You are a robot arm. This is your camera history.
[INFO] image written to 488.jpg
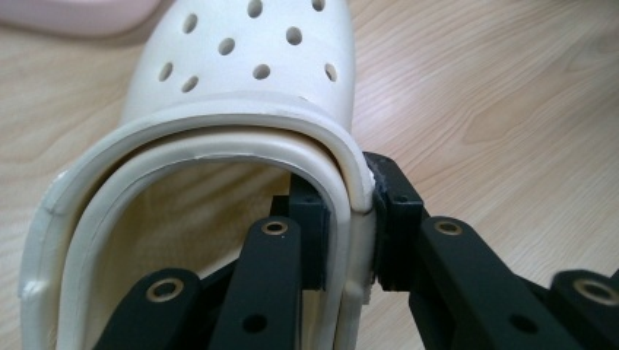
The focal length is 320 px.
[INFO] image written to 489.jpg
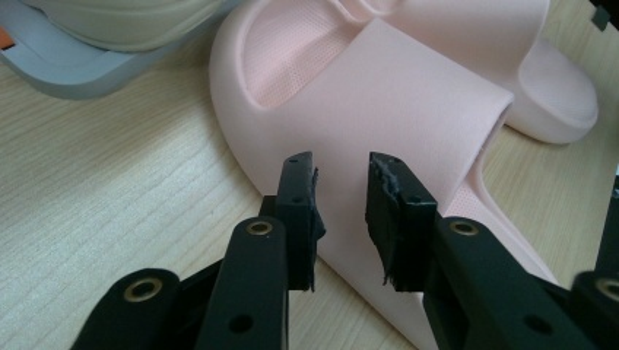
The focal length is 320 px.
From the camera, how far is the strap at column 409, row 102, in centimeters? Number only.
12.6
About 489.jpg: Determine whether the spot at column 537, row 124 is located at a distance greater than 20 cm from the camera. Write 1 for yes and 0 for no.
1
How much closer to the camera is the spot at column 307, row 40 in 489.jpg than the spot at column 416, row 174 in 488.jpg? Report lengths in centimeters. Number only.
3.0
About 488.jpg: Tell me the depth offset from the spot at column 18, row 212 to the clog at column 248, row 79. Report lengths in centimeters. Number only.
-6.1
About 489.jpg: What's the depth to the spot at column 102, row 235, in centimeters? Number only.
13.2
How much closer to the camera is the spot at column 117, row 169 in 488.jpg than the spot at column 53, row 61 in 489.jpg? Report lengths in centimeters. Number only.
6.0
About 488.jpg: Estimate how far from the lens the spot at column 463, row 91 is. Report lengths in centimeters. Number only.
23.0
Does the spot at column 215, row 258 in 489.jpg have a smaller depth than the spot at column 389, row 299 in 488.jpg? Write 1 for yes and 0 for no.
1
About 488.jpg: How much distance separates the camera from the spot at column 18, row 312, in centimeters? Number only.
13.5
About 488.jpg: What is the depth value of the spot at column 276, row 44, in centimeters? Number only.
10.0
